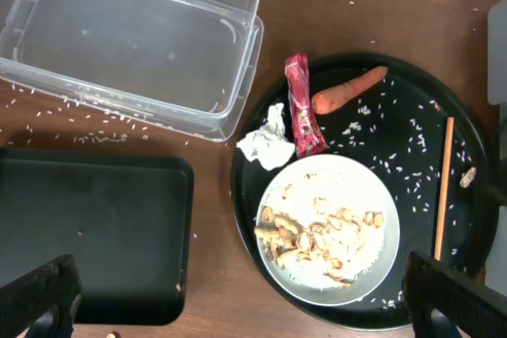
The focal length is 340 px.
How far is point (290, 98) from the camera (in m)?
0.435
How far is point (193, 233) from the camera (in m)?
0.422
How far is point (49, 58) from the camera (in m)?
0.435
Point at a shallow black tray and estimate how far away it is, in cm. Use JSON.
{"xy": [39, 204], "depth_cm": 40.5}
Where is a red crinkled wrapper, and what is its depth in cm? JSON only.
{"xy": [309, 138], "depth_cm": 43.6}
